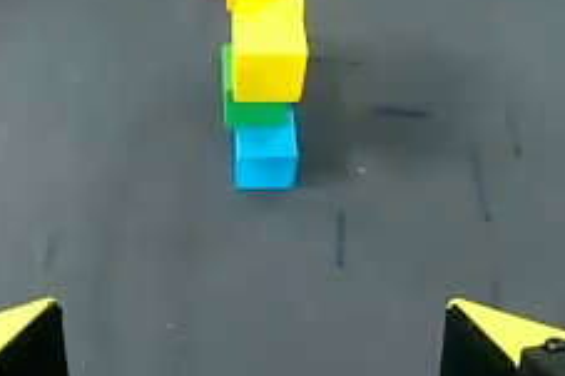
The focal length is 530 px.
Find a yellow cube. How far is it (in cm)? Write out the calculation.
Location: (270, 36)
Opposite edges: (270, 6), (270, 100)
Size in pixels = 100 - 6 = 94 px
Actual size ≈ 4.1 cm
Distance from the camera = focal length × actual size / size in pixels = 530 × 4.1 / 94 = 23.1 cm
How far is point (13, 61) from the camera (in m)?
0.318
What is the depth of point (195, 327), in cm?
22.6
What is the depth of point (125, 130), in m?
0.291
